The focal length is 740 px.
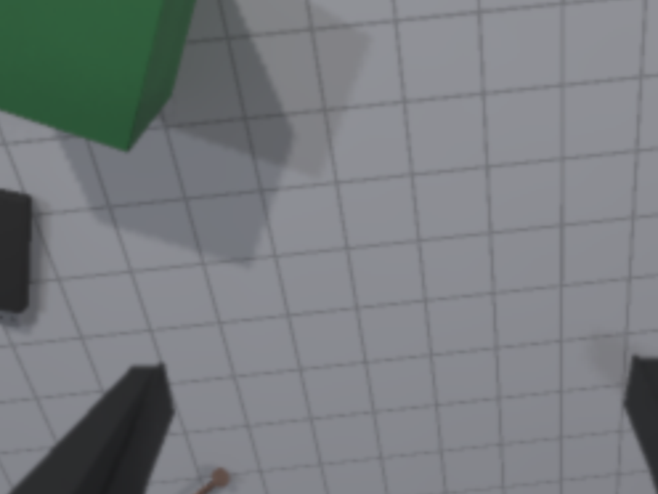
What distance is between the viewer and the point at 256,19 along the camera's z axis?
203mm

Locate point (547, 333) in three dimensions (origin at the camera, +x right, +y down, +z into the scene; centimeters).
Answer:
(7.6, 3.0, 24.8)

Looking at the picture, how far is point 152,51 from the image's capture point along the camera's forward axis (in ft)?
0.54

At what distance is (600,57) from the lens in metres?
0.20

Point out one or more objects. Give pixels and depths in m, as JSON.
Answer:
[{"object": "bolt", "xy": [218, 482], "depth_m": 0.279}, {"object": "plug", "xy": [9, 253], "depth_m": 0.236}, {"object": "cube", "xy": [62, 6], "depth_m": 0.162}]

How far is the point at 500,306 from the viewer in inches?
9.58

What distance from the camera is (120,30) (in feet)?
0.54

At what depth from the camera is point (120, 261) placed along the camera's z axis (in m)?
0.24

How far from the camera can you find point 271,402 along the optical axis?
268 mm

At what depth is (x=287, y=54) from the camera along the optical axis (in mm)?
207
